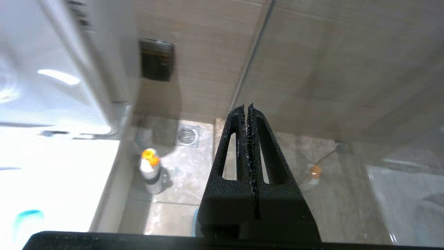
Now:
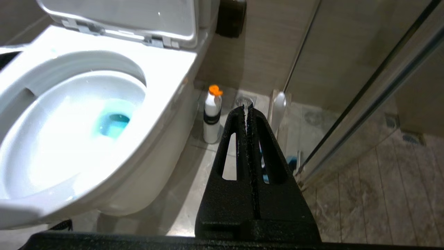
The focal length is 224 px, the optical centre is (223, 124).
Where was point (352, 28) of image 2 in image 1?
[287, 69]
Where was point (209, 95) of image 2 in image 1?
[144, 160]
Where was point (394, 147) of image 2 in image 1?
[330, 162]
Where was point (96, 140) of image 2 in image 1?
out of view
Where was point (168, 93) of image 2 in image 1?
[87, 212]
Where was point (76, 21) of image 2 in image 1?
out of view
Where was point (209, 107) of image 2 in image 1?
[146, 173]
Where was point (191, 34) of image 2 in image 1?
[106, 128]
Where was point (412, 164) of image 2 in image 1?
[345, 176]
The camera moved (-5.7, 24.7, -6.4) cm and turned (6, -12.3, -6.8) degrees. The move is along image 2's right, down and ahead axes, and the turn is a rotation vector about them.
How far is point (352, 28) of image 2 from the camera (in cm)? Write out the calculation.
Same point in image 1: (287, 69)
Lens distortion: small
Without the rotation = (287, 69) rotated by (-6, 12.3, 6.8) degrees = (347, 101)
Disparity in y = 101 − 28 = 73 px
Pixels from centre = 101 − 124 = -23 px
Depth = (focal length × move down − pixels from centre × move ahead) ÷ disparity = (224 × 24.7 − (-23) × (-6.4)) ÷ 73 = (5532.8 − 147.2) ÷ 73 = 5385.6 ÷ 73 = 73.8 cm
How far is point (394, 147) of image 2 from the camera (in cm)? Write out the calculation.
Same point in image 1: (330, 162)
Lens distortion: small
Without the rotation = (330, 162) rotated by (-6, 12.3, 6.8) degrees = (393, 212)
Disparity in y = 212 − 147 = 65 px
Pixels from centre = 212 − 124 = 88 px
Depth = (focal length × move down − pixels from centre × move ahead) ÷ disparity = (224 × 24.7 − 88 × (-6.4)) ÷ 65 = (5532.8 − (-563.2)) ÷ 65 = 6096 ÷ 65 = 93.8 cm
